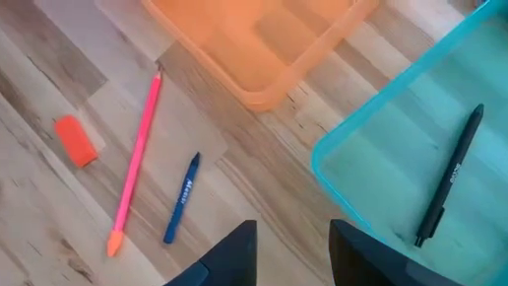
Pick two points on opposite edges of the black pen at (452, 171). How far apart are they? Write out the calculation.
Physical size ≈ 14.8 cm
Edges: (418, 247), (483, 105)
Size in pixels = sqrt((483 - 418)^2 + (247 - 105)^2) = 156 px
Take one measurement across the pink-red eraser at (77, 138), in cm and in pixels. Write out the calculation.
Physical size ≈ 2.7 cm
Edges: (63, 146), (87, 133)
Size in pixels = sqrt((87 - 63)^2 + (146 - 133)^2) = 27 px
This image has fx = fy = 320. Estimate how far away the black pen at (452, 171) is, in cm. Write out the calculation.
Depth = focal length * physical size / size in pixels = 320 * 14.8 / 156 = 30.4 cm
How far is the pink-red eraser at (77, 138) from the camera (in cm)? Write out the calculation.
Depth = focal length * physical size / size in pixels = 320 * 2.7 / 27 = 32.0 cm
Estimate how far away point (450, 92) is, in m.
0.305
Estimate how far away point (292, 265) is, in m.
0.290
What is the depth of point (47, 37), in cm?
32.7
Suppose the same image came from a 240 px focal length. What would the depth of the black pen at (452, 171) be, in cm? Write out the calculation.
Depth = focal length * physical size / size in pixels = 240 * 14.8 / 156 = 22.8 cm
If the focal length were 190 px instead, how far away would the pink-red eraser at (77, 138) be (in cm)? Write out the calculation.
Depth = focal length * physical size / size in pixels = 190 * 2.7 / 27 = 19.0 cm
